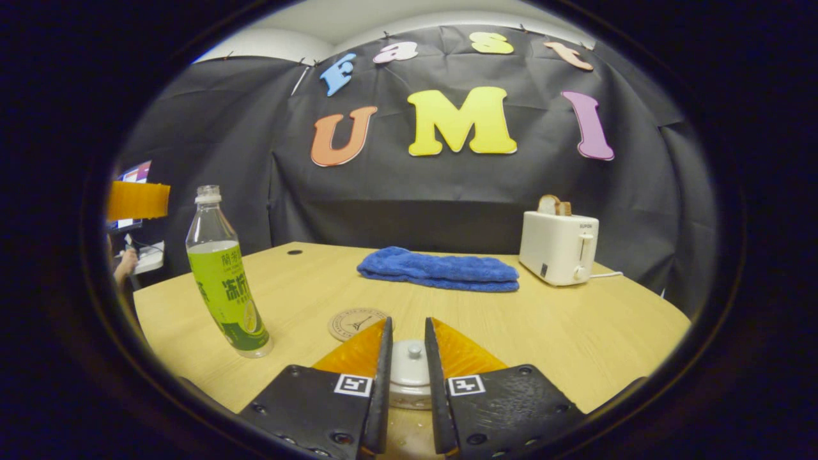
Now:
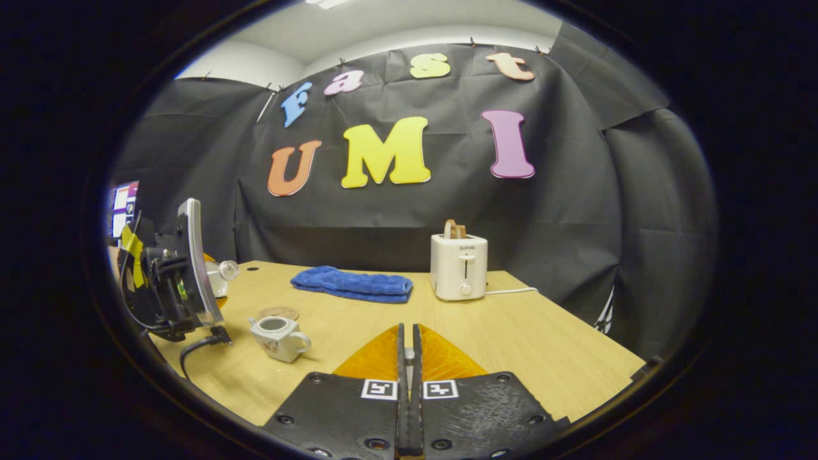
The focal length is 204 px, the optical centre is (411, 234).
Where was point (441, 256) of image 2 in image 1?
[557, 234]
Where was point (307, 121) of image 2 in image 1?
[355, 89]
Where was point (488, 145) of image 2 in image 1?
[571, 123]
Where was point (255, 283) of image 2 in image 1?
[302, 271]
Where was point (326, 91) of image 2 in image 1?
[375, 59]
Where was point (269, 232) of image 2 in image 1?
[312, 208]
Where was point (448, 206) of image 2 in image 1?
[538, 181]
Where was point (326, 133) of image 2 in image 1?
[382, 100]
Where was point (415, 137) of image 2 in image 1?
[494, 106]
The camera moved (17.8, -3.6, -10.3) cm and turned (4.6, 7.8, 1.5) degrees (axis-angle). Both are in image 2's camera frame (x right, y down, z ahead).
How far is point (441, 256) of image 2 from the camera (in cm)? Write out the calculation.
Match in image 1: (557, 234)
Lens distortion: too large to triangulate
Depth by eye ≈ 47.6 cm
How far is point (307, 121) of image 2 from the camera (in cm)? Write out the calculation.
Match in image 1: (355, 89)
Lens distortion: too large to triangulate
Depth by eye ≈ 81.3 cm
